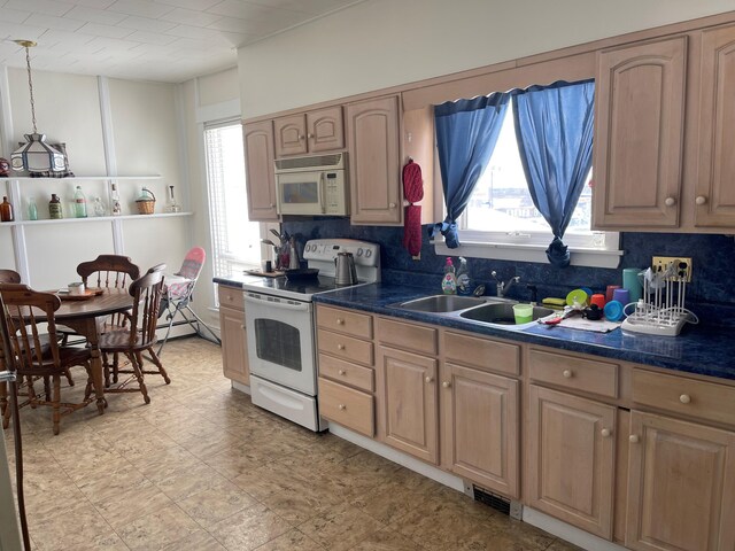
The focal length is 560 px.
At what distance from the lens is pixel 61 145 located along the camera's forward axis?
5055 mm

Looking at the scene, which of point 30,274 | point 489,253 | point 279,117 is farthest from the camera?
point 30,274

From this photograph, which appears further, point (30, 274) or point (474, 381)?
point (30, 274)

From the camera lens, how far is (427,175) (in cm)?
337

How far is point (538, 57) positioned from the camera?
2.55m

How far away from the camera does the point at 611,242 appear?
2.66 meters

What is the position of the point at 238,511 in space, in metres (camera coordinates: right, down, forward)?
(-0.63, 1.15, 2.74)

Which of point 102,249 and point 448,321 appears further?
point 102,249

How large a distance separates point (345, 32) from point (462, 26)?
938 mm

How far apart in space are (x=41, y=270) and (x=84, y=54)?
6.44 feet

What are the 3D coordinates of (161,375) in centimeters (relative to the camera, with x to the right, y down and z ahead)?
(-177, 86, 482)

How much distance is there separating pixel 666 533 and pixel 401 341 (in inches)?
54.7

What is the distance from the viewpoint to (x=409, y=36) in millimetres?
3115

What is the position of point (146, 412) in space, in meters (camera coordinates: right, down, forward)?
(-1.60, 0.99, 4.05)

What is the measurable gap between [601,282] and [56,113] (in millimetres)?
4839

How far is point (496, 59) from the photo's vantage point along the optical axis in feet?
8.91

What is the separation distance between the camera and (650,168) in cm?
221

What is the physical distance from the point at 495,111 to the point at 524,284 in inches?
37.3

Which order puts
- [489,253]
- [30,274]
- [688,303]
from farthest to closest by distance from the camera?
1. [30,274]
2. [489,253]
3. [688,303]

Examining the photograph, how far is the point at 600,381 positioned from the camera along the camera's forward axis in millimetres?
2125

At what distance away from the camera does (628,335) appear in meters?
2.22

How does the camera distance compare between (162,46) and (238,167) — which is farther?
(238,167)

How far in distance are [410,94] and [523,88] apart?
677mm
